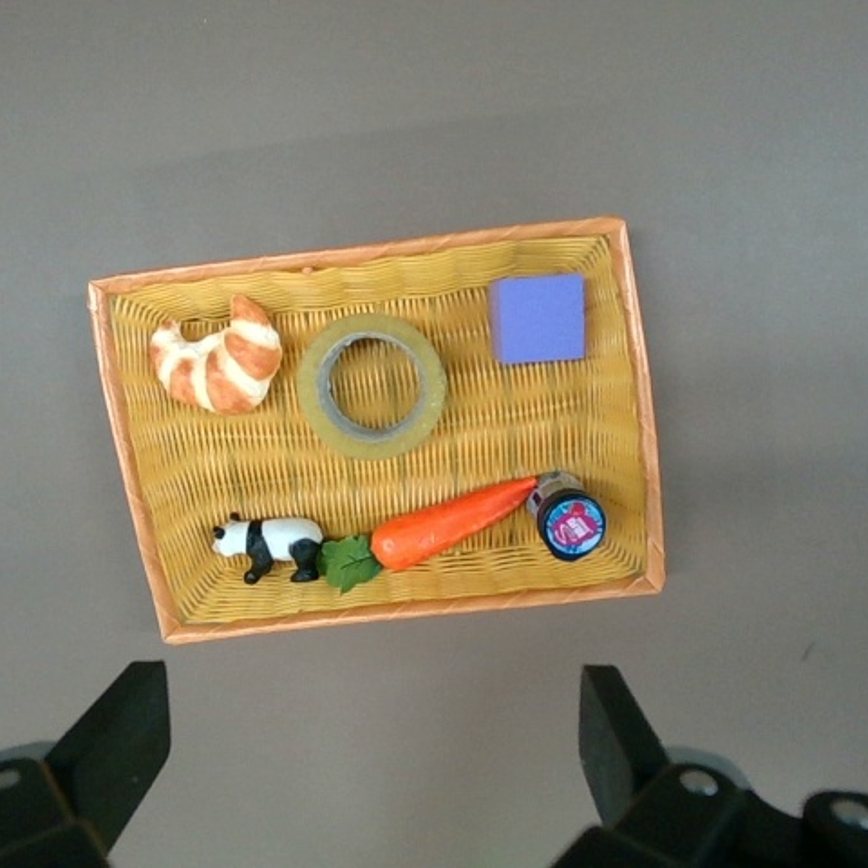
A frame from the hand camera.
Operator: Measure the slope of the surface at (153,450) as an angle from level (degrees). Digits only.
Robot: 67
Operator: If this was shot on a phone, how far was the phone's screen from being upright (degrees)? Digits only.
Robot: 82
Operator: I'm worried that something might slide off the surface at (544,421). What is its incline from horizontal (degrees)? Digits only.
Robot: 2
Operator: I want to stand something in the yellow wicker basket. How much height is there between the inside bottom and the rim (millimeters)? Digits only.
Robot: 65
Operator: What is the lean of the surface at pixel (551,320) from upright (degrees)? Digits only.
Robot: 89
